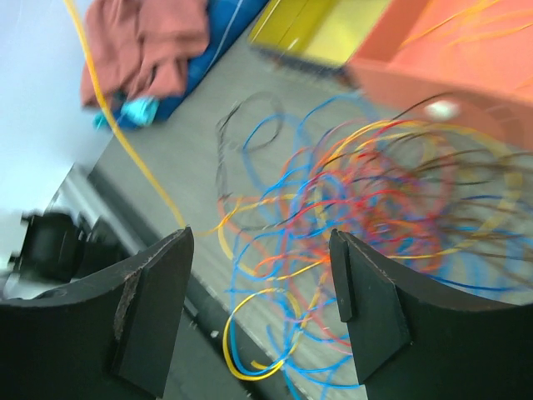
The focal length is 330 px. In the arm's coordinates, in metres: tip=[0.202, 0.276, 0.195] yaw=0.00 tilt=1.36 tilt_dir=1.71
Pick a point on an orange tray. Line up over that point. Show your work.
Orange tray: pixel (465, 58)
Spot straight below the gripper: (374, 294)
Gap right in the image ≈ 0.117 m
Gap up in the image ≈ 0.205 m
Image right, in the arm's axes = (cos(yaw), sin(yaw)) = (cos(0.00), sin(0.00)) = (1.000, 0.000)
Image up, in the arm's axes = (-sin(yaw), cos(yaw)) = (0.000, 1.000)
Move = gap right · image right + gap up · image up = 0.117 · (1.000, 0.000) + 0.205 · (0.000, 1.000) = (0.117, 0.205) m
New position = tip + move = (0.202, 0.276) + (0.117, 0.205) = (0.319, 0.481) m
Distance to move = √(0.117² + 0.205²) = 0.236 m
Lined up before the move (within 0.02 m)? 0.236 ≥ 0.02, so no
